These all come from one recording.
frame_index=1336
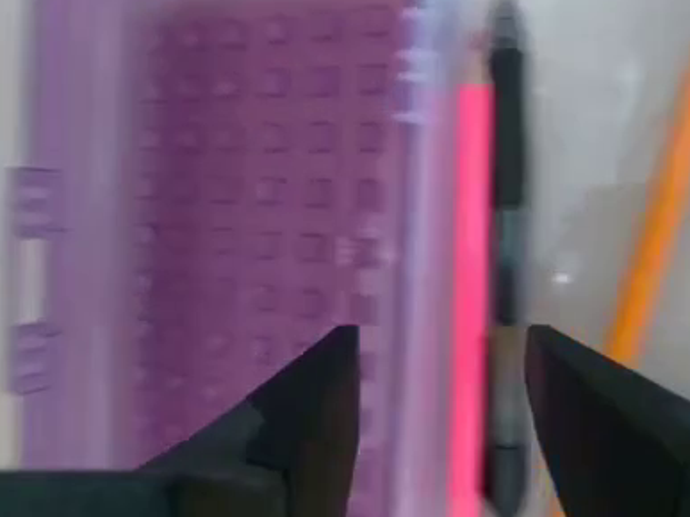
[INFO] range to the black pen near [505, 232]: 13.5 cm
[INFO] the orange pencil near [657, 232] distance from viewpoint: 12.7 cm
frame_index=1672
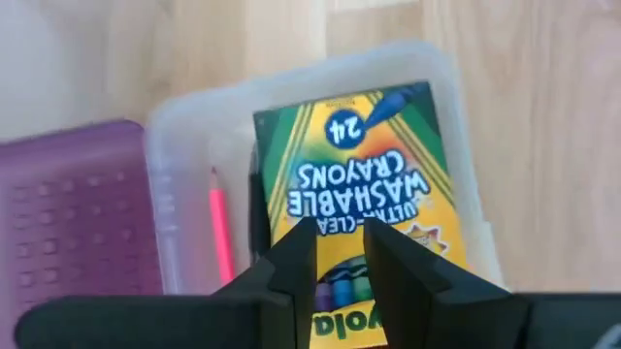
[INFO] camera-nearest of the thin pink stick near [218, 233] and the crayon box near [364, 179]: The crayon box
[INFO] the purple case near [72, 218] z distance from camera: 18.1 cm
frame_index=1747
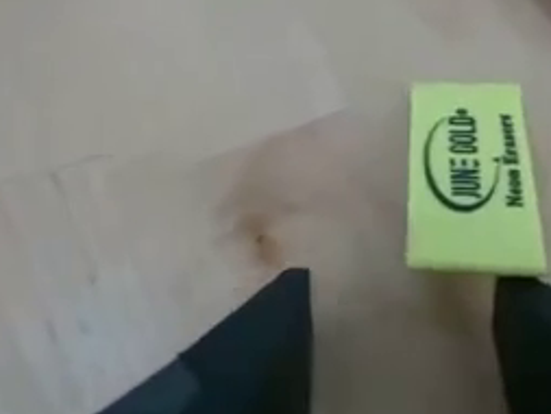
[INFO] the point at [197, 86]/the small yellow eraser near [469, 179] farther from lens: The point at [197, 86]
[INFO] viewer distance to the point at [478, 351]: 9.2 cm
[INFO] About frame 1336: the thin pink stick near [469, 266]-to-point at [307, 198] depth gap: 4.0 cm
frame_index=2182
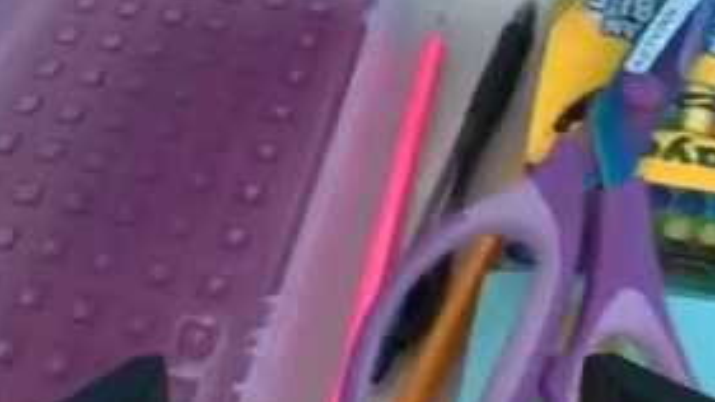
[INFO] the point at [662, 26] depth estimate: 21.1 cm
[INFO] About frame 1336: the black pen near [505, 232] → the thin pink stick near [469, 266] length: 1.2 cm
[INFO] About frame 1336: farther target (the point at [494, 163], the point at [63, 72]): The point at [63, 72]
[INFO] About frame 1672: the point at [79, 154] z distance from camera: 18.3 cm
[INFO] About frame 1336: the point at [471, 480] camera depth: 13.8 cm
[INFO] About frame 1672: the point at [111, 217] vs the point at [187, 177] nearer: The point at [187, 177]
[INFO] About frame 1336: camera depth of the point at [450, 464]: 13.9 cm
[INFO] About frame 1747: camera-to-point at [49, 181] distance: 11.4 cm
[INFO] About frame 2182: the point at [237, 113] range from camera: 27.3 cm
